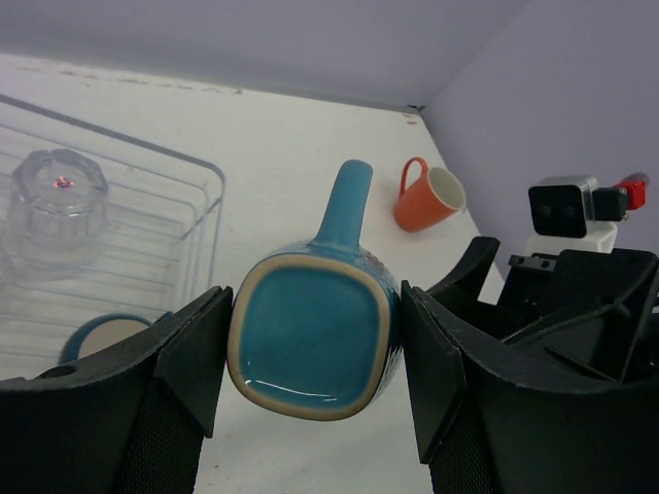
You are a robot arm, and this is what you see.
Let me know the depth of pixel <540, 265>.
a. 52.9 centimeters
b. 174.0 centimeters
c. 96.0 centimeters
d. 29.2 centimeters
d.
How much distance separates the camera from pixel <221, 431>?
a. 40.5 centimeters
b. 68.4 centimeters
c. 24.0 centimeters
a.
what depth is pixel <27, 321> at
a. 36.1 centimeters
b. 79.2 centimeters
a.
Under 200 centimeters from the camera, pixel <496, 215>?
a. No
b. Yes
b.
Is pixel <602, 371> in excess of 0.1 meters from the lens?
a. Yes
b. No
a.
